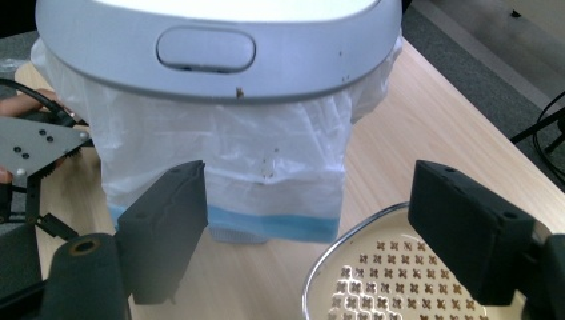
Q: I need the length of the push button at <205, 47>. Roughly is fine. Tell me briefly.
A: Measured end to end, the push button at <205, 47> is approximately 4 centimeters.
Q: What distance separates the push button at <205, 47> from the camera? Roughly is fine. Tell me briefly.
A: The camera sees the push button at <205, 47> at a depth of 12 centimeters.
